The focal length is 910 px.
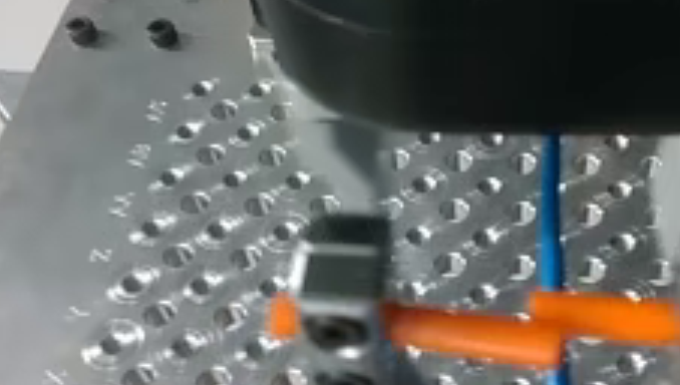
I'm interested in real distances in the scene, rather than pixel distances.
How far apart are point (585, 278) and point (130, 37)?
7.42 inches

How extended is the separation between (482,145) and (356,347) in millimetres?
235

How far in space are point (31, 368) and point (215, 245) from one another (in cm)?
5.8

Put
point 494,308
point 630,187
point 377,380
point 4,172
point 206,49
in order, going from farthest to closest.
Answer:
point 206,49 → point 4,172 → point 630,187 → point 494,308 → point 377,380

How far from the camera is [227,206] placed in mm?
287

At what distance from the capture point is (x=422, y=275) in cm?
26.0

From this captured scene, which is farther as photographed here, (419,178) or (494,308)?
(419,178)

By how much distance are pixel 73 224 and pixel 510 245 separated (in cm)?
13.2

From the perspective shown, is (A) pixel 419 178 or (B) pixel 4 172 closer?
(A) pixel 419 178

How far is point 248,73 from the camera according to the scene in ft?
1.063

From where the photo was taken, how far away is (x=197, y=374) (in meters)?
0.250

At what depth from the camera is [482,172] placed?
28.1 cm

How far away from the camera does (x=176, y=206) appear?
0.289 meters

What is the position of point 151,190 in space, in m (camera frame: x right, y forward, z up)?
(-0.058, 0.294, 0.000)

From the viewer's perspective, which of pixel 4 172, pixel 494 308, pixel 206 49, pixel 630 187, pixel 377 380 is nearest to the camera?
pixel 377 380

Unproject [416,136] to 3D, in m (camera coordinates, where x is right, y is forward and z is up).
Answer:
(0.025, 0.295, 0.018)

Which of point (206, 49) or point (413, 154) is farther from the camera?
point (206, 49)

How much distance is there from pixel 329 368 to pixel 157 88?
0.901 ft

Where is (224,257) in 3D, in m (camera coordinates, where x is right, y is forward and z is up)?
(-0.033, 0.274, -0.019)

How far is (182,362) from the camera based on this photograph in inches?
9.97

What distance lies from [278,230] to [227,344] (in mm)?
40

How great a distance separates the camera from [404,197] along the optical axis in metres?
0.279

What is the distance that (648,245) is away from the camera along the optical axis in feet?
0.837
